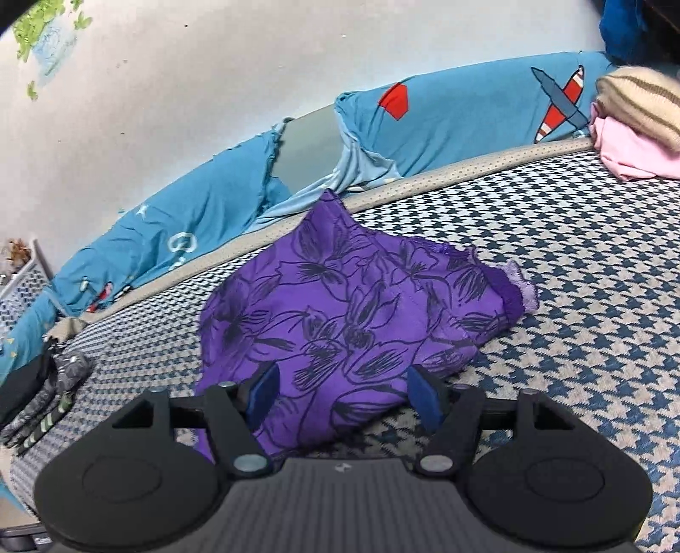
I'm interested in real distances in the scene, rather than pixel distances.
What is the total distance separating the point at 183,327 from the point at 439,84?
56.3cm

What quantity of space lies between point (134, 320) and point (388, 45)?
28.59 inches

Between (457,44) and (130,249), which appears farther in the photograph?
(130,249)

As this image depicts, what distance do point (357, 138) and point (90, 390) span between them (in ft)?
2.11

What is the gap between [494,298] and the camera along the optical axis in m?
0.22

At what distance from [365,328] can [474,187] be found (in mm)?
298

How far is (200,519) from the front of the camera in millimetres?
38

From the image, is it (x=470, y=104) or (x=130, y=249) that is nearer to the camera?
(x=470, y=104)

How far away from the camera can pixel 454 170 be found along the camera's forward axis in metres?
0.44

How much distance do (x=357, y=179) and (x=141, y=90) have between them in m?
0.52

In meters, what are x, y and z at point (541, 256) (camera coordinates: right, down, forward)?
(0.198, -0.037, 0.267)

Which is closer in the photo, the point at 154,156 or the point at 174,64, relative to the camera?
the point at 174,64

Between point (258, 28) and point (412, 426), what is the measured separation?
2.155ft

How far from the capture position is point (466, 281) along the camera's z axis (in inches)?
9.26

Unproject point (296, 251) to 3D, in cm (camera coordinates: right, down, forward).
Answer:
(-5.0, -4.8, 34.5)

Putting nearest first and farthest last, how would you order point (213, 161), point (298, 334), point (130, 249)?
1. point (298, 334)
2. point (213, 161)
3. point (130, 249)

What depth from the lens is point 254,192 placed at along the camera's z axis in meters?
0.52

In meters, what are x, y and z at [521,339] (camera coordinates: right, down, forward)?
(0.142, 0.035, 0.220)

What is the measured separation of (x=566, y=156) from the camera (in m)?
0.38

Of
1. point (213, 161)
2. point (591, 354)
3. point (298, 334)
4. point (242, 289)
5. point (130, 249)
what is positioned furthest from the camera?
point (130, 249)

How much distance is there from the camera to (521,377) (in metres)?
0.20

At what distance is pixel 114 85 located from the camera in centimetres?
45.0

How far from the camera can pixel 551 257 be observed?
26.1 cm
